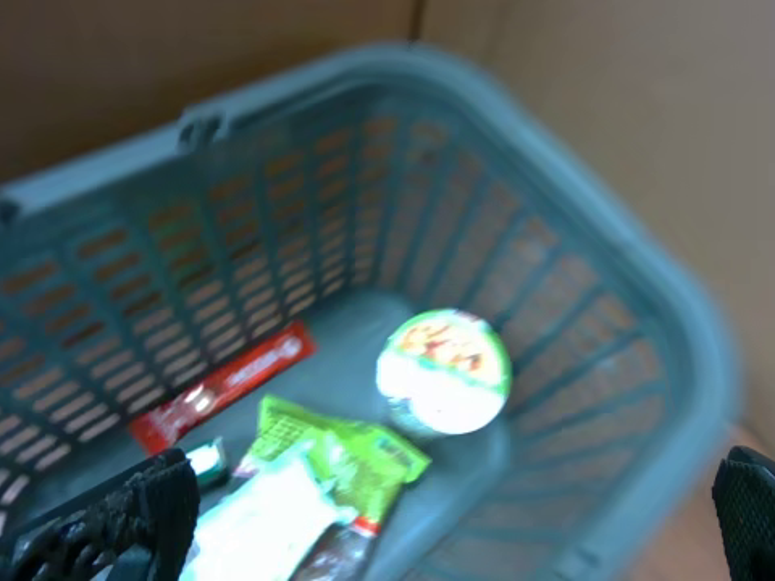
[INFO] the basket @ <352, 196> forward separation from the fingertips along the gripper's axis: 0.323 m
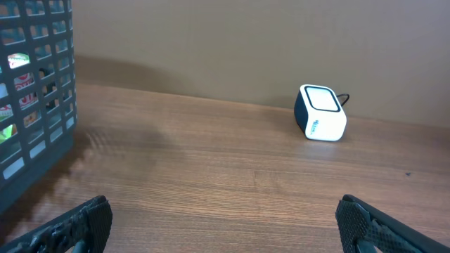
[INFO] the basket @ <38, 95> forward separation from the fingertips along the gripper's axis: 0.181 m
